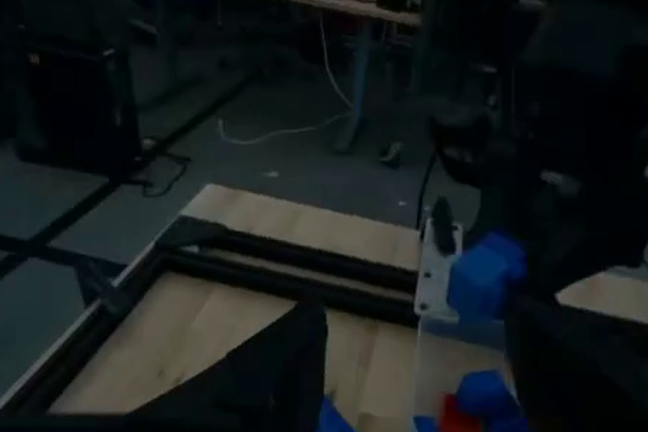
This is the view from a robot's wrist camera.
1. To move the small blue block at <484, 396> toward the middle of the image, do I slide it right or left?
Left
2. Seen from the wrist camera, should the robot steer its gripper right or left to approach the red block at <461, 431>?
Right
